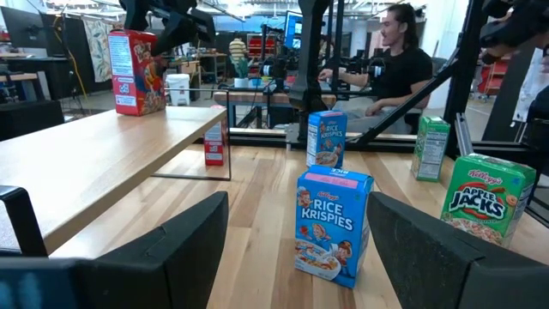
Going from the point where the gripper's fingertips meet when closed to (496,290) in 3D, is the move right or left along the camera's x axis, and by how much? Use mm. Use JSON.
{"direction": "right", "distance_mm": 31}

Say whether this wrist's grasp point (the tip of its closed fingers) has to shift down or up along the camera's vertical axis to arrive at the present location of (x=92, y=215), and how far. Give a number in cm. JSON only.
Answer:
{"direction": "down", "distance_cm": 2.1}

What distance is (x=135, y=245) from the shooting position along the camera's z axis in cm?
6.3

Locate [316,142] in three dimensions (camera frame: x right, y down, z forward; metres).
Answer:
(0.087, -0.029, 0.593)

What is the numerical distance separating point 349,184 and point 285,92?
5.233ft

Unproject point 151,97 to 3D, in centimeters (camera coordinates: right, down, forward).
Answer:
(-21.3, -10.1, 47.1)

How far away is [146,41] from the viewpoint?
439 millimetres

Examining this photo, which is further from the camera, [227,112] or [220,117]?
[227,112]

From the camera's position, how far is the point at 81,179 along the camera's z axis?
227 mm

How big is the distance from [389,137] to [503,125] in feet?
6.12

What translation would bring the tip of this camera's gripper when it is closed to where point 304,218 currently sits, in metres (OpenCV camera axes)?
(0.022, 0.049, 0.198)

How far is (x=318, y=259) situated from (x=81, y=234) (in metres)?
0.34

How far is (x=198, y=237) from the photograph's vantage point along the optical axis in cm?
7.5

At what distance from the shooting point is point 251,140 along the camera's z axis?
78.4 centimetres

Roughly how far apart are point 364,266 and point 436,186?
12.04 inches

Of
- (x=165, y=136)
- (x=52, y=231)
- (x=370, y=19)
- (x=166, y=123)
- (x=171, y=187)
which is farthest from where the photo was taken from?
(x=370, y=19)

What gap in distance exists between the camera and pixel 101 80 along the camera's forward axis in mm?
4699

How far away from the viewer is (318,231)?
30.4cm

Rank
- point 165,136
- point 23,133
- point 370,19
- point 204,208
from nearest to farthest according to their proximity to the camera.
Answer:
point 204,208 < point 165,136 < point 23,133 < point 370,19

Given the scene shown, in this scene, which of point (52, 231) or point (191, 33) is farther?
point (191, 33)

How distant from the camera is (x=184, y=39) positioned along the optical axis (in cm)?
47.0

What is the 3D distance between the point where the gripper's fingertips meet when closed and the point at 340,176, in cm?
19.0

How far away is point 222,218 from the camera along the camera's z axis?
96 mm

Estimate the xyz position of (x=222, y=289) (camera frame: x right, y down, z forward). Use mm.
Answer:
(-60, 148, 307)

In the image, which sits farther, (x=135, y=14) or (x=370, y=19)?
(x=370, y=19)

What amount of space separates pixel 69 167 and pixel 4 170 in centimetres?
5.3

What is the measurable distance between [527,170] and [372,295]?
9.16 inches
